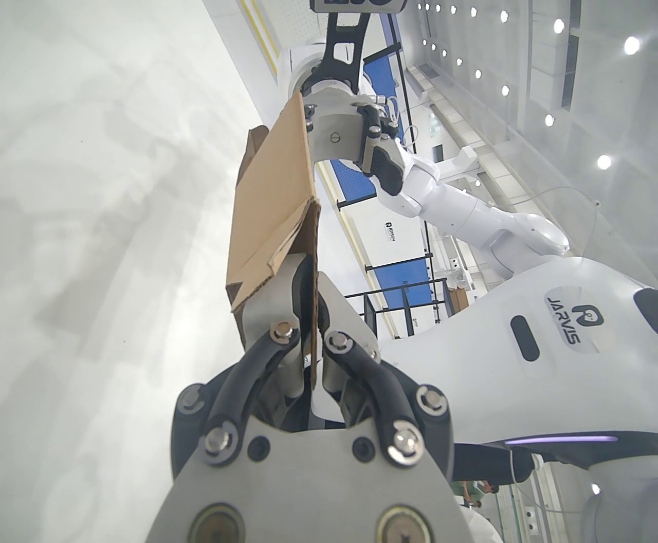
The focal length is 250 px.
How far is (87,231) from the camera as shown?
0.212 meters

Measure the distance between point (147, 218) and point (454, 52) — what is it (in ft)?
24.120

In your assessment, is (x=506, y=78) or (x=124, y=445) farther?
(x=506, y=78)

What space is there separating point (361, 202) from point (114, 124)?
3477 mm

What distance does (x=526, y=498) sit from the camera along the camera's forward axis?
10.853 feet

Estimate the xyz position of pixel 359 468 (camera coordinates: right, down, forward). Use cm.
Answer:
(1.0, 4.3, 5.4)

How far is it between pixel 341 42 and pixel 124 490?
43.9 cm

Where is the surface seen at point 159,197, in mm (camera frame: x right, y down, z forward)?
(-187, -94, 289)

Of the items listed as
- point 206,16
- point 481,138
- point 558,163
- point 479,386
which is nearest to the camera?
point 479,386

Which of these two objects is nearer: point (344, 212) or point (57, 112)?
point (57, 112)

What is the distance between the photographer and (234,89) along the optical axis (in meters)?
0.486

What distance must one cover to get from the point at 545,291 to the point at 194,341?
1.611 feet

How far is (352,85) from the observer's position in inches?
9.40

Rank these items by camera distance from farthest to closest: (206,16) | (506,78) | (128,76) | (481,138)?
(481,138) > (506,78) > (206,16) > (128,76)

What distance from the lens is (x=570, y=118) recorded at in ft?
10.254

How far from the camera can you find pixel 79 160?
21.3 centimetres

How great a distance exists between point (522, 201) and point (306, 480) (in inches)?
229.18

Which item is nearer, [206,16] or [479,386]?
[479,386]

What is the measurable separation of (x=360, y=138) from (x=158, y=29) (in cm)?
37.5

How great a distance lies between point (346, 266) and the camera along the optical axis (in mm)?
3295

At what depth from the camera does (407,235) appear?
364.0 cm

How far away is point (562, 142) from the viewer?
3404 mm

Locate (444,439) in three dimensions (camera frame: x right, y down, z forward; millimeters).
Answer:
(34, 43, 62)
